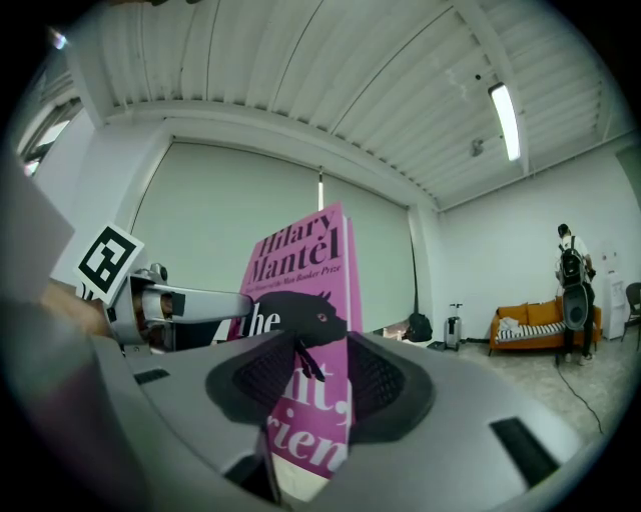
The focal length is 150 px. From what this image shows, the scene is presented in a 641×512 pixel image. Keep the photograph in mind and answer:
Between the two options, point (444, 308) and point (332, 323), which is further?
point (444, 308)

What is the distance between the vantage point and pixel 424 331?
1800 millimetres

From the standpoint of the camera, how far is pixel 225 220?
1.10 meters

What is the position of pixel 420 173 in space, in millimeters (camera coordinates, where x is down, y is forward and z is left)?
(-1407, 2054, -1573)

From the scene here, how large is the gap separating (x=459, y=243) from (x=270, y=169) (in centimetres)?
351.1

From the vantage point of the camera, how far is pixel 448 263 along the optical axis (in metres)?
2.60

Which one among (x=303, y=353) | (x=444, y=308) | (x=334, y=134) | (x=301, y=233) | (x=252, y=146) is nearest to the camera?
(x=303, y=353)

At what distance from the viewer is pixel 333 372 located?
0.307ft

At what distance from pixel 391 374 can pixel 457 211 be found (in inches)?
151.37

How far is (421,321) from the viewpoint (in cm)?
189.9

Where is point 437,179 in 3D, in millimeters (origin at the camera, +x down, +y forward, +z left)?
(-1396, 2116, -1980)

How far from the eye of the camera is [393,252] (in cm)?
206.1

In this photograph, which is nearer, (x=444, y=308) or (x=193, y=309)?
(x=193, y=309)

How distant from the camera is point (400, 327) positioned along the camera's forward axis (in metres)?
1.94

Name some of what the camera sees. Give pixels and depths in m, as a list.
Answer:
- book (300, 264): 0.140 m

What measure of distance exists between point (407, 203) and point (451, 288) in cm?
190.4

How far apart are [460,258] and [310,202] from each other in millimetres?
3036

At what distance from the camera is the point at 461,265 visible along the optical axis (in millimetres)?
2372
